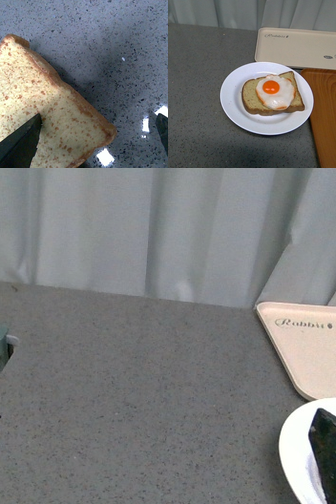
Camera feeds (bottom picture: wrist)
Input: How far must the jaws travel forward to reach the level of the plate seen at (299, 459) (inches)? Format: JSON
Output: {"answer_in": 7.4}
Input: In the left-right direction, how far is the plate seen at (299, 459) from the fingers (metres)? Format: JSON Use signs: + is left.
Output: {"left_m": -0.173}
